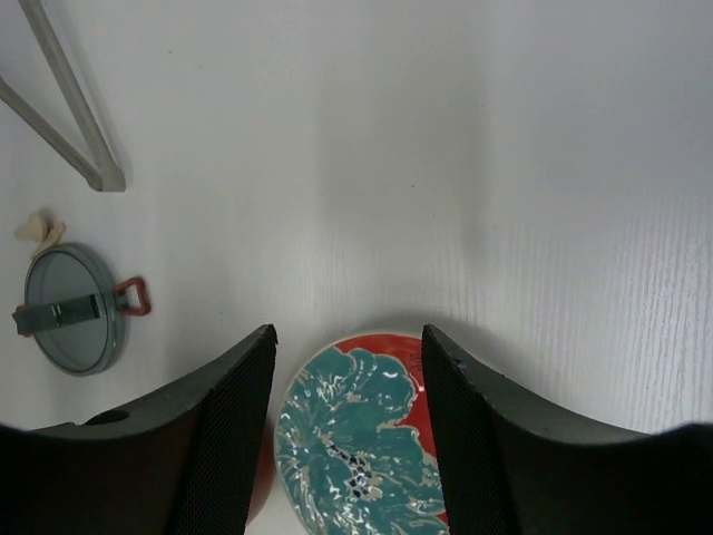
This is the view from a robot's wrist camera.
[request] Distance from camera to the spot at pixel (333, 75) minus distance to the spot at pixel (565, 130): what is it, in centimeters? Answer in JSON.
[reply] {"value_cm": 5.5}
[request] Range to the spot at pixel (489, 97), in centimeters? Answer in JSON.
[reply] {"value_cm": 27.3}
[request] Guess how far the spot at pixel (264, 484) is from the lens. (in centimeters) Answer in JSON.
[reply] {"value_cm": 37.9}
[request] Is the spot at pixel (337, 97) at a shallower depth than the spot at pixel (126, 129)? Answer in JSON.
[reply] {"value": true}
